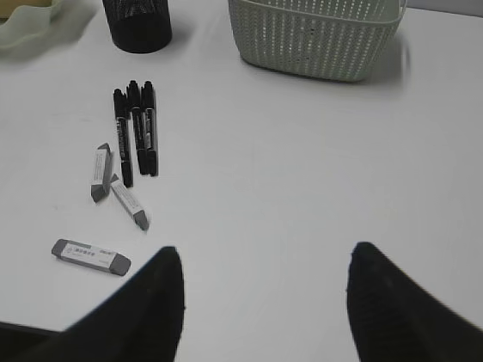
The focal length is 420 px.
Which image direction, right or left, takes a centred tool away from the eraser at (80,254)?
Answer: right
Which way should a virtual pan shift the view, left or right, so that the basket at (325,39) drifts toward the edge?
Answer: left
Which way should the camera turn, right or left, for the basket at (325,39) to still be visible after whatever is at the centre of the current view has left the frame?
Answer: right
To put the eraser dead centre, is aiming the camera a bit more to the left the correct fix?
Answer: yes
